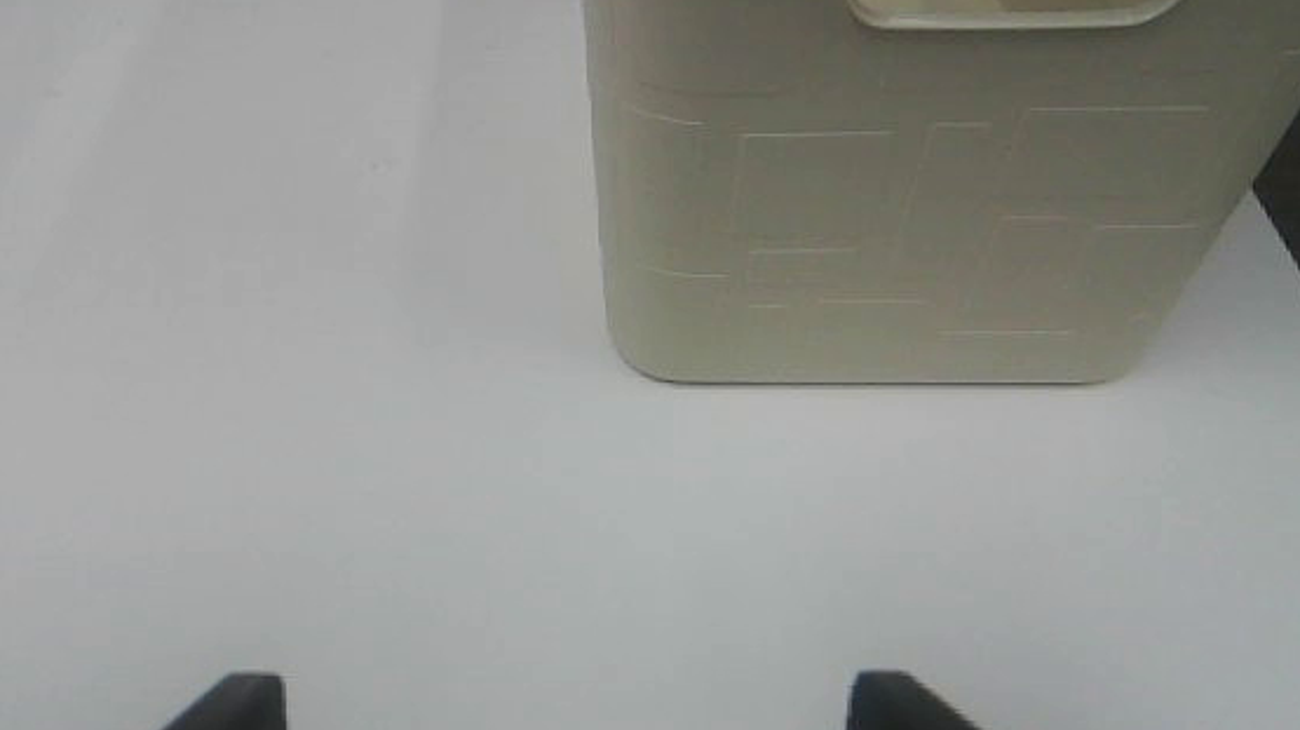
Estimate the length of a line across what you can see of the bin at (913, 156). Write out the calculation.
True size ~ 19.1 cm
Opposite edges: (597, 157), (1265, 157)
Apparent size = 1265 - 597 = 668 px
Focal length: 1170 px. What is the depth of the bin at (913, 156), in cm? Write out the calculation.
Depth = focal length * true size / apparent size = 1170 * 19.1 / 668 = 33.5 cm
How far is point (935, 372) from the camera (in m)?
0.42
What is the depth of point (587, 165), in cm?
50.2
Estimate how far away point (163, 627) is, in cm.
36.0
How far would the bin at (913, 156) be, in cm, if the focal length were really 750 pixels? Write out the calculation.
Depth = focal length * true size / apparent size = 750 * 19.1 / 668 = 21.4 cm
